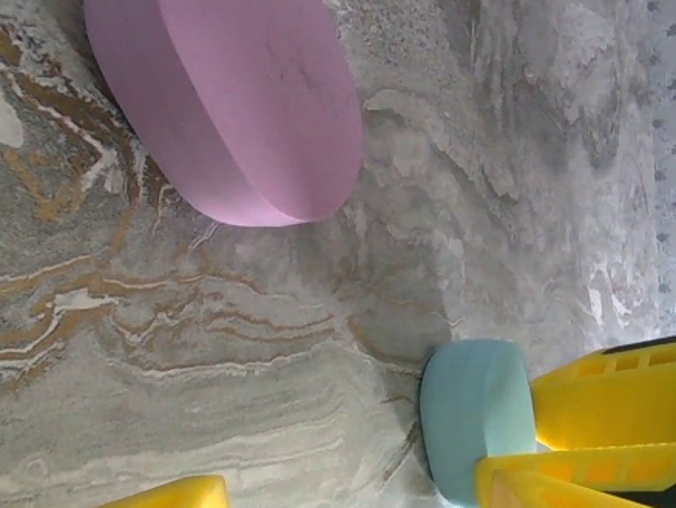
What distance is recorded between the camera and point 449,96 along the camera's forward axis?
0.710 ft

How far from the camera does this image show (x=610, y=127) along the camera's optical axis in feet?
1.363

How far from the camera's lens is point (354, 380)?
16.4 cm

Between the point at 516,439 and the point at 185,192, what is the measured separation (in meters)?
0.133

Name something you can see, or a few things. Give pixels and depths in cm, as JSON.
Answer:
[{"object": "larger pink oval case", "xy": [224, 60], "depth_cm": 9.6}]

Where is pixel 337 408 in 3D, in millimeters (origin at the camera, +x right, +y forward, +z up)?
(0, 158, -41)

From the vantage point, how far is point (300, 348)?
14.7 centimetres

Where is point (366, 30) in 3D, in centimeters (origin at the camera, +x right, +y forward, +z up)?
(0.8, 17.5, 6.4)

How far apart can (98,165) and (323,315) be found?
0.226 feet

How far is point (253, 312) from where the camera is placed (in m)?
0.135

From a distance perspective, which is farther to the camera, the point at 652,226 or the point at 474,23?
the point at 652,226

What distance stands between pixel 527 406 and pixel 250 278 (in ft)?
0.360

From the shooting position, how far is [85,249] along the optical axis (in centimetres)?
10.3

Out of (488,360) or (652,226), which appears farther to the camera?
(652,226)

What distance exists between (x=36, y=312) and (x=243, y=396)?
4.9 centimetres

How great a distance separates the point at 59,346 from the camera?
0.323 ft

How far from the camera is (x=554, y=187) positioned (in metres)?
0.310

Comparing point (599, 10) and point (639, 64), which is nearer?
point (599, 10)
